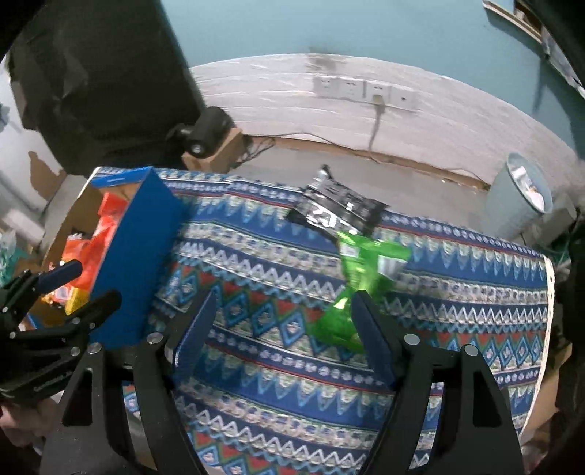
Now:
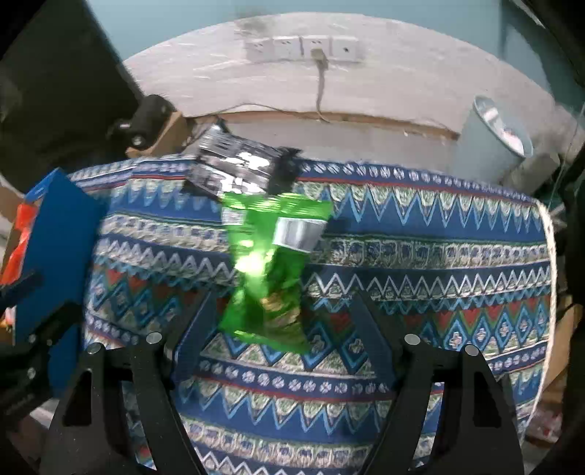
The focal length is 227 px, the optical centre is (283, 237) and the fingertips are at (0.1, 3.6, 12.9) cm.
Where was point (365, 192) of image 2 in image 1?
[423, 241]
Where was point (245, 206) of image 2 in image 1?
[357, 244]
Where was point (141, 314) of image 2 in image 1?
[232, 314]
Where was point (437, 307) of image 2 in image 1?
[461, 329]
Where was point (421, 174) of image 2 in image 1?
[462, 231]
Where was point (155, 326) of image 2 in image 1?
[246, 326]
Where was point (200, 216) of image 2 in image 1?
[297, 240]
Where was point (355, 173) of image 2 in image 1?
[419, 226]
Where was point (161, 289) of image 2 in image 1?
[256, 295]
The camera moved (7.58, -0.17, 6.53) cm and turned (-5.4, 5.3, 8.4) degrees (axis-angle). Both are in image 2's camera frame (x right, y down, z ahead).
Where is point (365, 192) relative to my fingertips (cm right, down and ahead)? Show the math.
Same point in image 1: (423, 241)
Lens distortion: too large to triangulate
Depth by eye ≈ 19.8 cm
Right of the camera ≈ 7.6 cm
Down from the camera ≈ -4.2 cm
Offset = (right, down, depth) − fingertips = (7.6, -4.2, 19.8) − (0.1, 3.6, 12.9) = (7.5, -7.8, 6.9) cm
Between the fingers? no
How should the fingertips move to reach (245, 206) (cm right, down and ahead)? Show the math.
Same point in image 1: (357, 244)
Lens distortion: small
Corrected for the turn = (357, 244) rotated by (5.4, -5.3, -8.4) degrees = (333, 214)
Parallax in x = 333 − 245 = 88 px
Pixels from centre = 333 − 283 = 50 px
Depth = (focal length × move right − pixels from centre × move ahead) / parallax = (227 × 7.58 − 50 × 6.53) / 88 = (1720.66 − 326.5) / 88 = 1394.16 / 88 = 15.8 cm
Right of the camera = (x − centre x) × depth / focal length = (245 − 283) × 15.8 / 227 = -2.6 cm
Down from the camera = (y − centre y) × depth / focal length = (206 − 237) × 15.8 / 227 = -2.2 cm
Offset = (right, down, depth) − fingertips = (-2.6, -2.2, 15.8) − (0.1, 3.6, 12.9) = (-2.7, -5.8, 2.9) cm
Between the fingers? no
